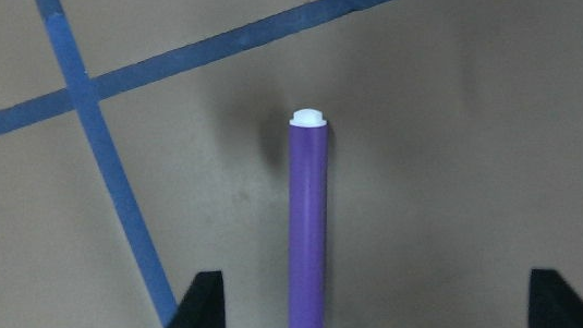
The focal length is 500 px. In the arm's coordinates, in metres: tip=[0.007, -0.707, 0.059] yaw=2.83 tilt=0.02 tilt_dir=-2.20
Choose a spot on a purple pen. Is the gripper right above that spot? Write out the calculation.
Purple pen: pixel (308, 126)
Spot straight below the gripper: (367, 214)
Error right in the image ≈ -0.025 m
Error up in the image ≈ 0.040 m
Image right, in the arm's axes = (cos(yaw), sin(yaw)) = (cos(2.83), sin(2.83)) = (-0.952, 0.307)
Image up, in the arm's axes = (-sin(yaw), cos(yaw)) = (-0.307, -0.952)
Move = error right * image right + error up * image up = -0.025 * (-0.952, 0.307) + 0.040 * (-0.307, -0.952) = (0.012, -0.046) m
New position = tip + move = (0.007, -0.707) + (0.012, -0.046) = (0.019, -0.753) m
Distance to move = sqrt(0.012^2 + (-0.046)^2) = 0.048 m
Lined up (within 0.02 m)? 0.048 >= 0.02, so no
